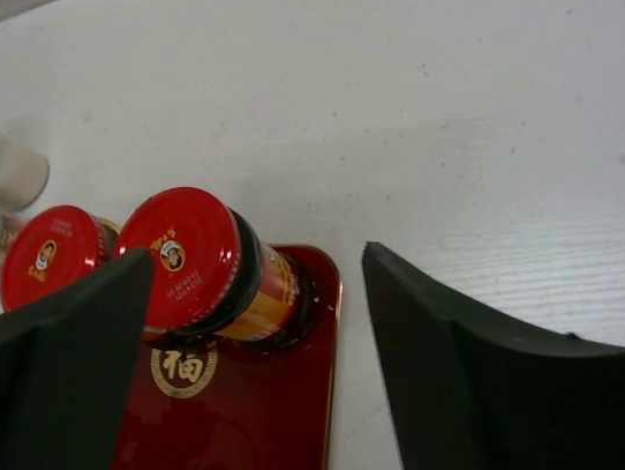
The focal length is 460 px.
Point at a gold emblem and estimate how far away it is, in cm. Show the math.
Position in the image: (183, 372)
Edges: (182, 350), (189, 396)
Apparent size = sqrt((189 - 182)^2 + (396 - 350)^2) = 47 px
Physical size ≈ 3.3 cm
Depth = focal length * physical size / apparent size = 460 * 3.3 / 47 = 32.3 cm
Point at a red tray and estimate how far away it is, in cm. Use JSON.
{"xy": [238, 407], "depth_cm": 30.2}
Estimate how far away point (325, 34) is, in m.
0.40
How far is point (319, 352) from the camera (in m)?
0.29
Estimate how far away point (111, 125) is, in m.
0.46
